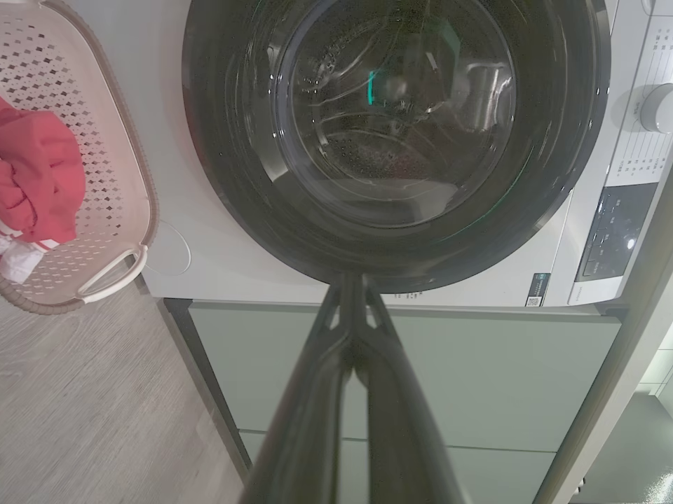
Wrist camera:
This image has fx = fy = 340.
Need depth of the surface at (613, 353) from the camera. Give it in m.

0.587

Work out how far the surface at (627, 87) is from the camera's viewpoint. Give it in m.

0.383

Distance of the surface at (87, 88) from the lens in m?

0.448

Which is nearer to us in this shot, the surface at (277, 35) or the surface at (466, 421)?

surface at (277, 35)

